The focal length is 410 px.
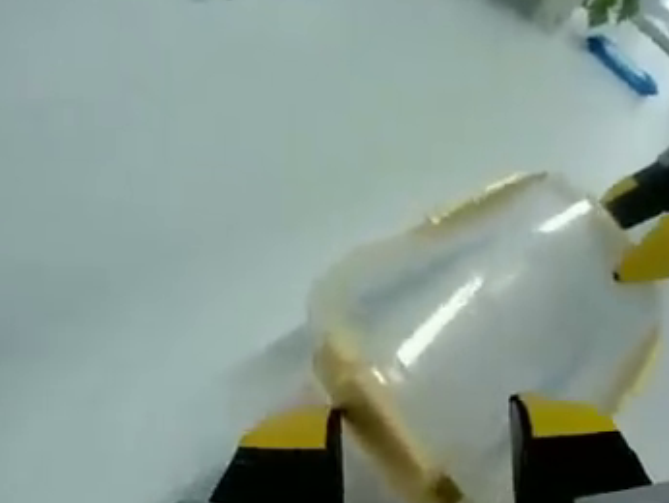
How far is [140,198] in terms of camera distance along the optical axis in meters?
0.209

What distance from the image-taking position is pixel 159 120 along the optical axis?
0.239 metres

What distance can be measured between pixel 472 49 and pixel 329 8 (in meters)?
0.177

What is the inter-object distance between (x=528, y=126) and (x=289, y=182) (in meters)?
0.261

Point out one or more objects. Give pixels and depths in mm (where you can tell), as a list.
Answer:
- white table (84, 175): 204 mm
- clear plastic container (480, 322)
- yellow latch (374, 418): 116 mm

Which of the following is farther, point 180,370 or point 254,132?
point 254,132

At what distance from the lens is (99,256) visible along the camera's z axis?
0.186 metres

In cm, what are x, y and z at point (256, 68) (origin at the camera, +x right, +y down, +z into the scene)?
(-6.5, -13.7, 29.1)

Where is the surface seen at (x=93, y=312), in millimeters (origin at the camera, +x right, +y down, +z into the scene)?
(-117, 31, 171)

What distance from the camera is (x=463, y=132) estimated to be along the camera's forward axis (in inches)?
12.55

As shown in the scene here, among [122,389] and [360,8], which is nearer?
[122,389]

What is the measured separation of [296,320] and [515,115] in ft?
1.010

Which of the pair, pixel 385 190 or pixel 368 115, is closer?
pixel 385 190

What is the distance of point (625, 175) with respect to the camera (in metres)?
0.380

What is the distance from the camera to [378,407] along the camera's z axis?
0.116 meters

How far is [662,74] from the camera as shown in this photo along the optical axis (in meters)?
0.829

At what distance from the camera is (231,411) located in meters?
0.168

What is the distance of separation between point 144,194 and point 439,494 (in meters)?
0.200
